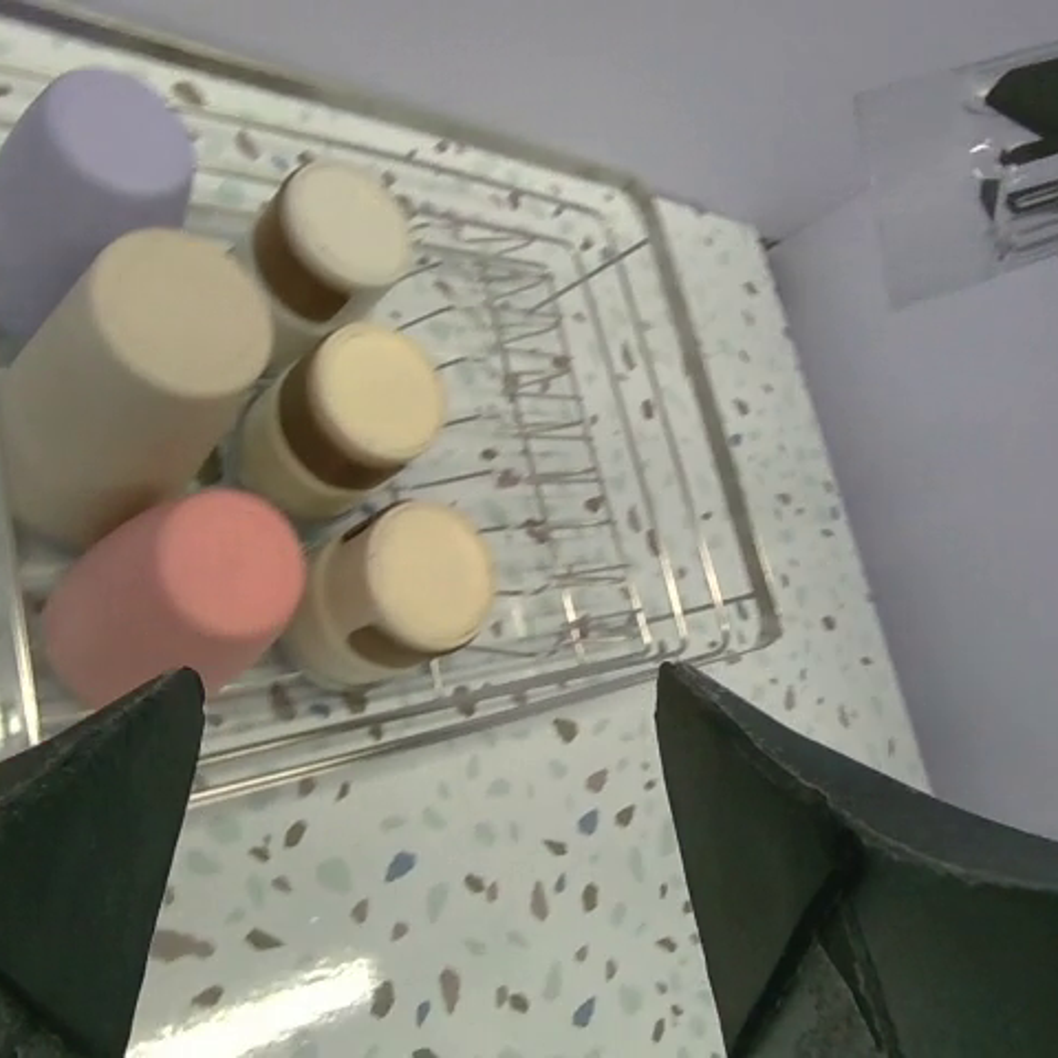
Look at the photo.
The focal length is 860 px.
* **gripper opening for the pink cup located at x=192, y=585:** 6.4 cm
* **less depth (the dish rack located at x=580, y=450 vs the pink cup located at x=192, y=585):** the pink cup
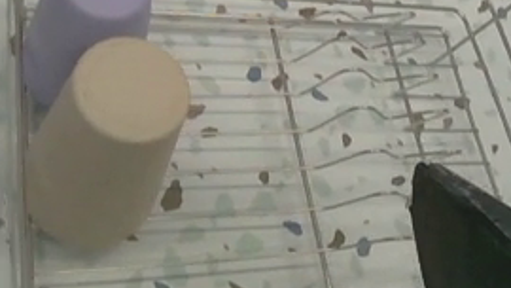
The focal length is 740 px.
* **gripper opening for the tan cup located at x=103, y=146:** 6.8 cm
